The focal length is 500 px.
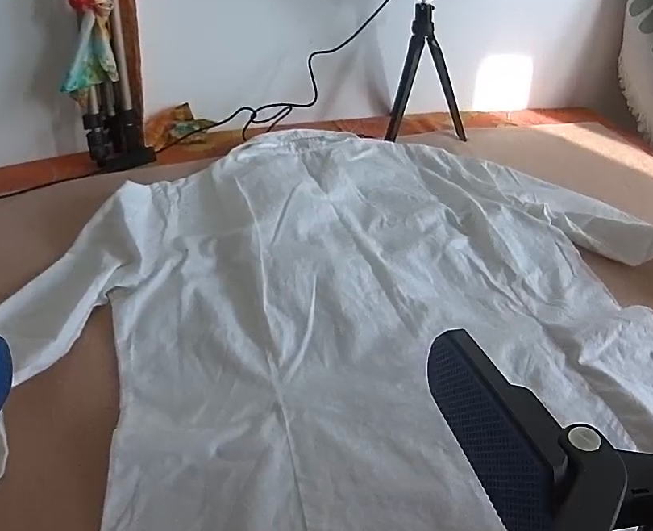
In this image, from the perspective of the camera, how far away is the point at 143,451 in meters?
0.270

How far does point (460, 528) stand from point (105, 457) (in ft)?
0.723

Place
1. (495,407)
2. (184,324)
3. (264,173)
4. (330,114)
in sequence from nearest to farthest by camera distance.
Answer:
(495,407) → (184,324) → (264,173) → (330,114)

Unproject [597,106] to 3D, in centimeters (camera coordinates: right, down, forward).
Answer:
(59.9, -30.2, 90.9)

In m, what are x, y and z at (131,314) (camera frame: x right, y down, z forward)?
(-0.152, 0.042, 0.371)

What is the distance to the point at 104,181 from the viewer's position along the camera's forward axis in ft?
1.838

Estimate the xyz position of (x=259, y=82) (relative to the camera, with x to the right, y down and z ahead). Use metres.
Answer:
(-0.091, -0.258, 0.662)

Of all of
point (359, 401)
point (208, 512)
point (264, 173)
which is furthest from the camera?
point (264, 173)

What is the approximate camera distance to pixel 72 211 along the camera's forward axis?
0.506m

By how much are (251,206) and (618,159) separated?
594 mm

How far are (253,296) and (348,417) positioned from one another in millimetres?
132

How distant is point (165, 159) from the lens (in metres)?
0.611

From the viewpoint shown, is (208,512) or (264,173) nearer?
(208,512)

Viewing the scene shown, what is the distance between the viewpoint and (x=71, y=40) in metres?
0.534

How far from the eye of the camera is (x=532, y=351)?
14.15 inches

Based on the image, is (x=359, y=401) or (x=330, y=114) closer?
(x=359, y=401)

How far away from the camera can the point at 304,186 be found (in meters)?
0.525

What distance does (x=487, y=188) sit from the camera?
548mm

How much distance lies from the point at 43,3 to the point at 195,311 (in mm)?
458

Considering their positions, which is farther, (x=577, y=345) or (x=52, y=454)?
(x=577, y=345)

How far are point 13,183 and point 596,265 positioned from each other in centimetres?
71.3

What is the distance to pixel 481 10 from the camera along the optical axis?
70.1 centimetres

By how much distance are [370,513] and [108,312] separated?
25.9cm
